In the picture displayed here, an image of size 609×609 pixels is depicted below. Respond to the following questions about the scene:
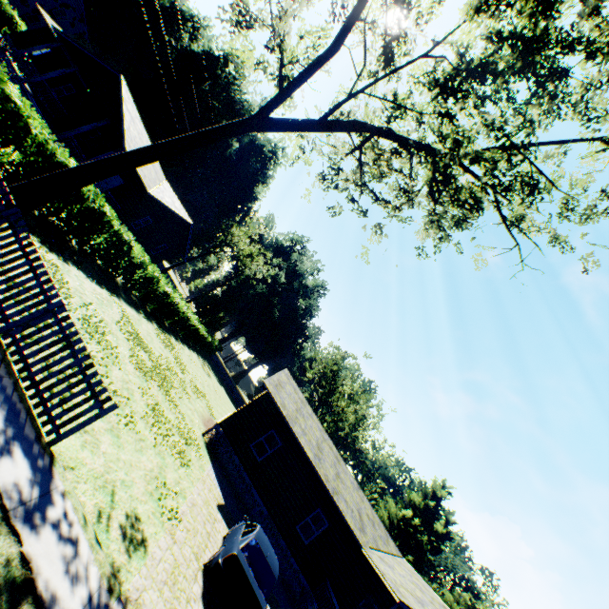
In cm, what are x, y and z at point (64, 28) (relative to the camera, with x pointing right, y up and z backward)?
(-3442, 3960, -4362)

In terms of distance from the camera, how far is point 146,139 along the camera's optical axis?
24.6 meters

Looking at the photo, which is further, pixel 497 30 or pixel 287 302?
pixel 287 302

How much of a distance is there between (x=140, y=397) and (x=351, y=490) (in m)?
15.5

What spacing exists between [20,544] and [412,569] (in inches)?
939

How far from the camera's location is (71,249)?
13758mm

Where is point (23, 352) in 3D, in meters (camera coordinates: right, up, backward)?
(-5.61, -0.96, -6.08)

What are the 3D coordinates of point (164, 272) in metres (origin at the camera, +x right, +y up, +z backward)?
(-25.77, 5.85, -55.91)

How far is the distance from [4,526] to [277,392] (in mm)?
14830

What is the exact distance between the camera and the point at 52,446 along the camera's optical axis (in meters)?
5.83

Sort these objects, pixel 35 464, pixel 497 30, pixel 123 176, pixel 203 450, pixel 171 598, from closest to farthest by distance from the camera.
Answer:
1. pixel 35 464
2. pixel 171 598
3. pixel 497 30
4. pixel 203 450
5. pixel 123 176

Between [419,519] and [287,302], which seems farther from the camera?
[287,302]

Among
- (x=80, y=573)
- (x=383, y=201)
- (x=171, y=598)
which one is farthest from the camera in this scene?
(x=383, y=201)

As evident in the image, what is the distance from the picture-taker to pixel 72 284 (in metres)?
11.5

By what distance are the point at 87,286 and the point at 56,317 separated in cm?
776

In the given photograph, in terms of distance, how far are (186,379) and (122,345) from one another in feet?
33.4

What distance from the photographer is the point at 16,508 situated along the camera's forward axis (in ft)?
14.2

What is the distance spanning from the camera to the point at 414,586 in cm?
1561

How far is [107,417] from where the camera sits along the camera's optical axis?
8398mm

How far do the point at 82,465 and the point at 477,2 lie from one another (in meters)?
14.0

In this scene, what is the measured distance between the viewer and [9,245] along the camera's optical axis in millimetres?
6586

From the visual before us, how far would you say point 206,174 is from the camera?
200 feet
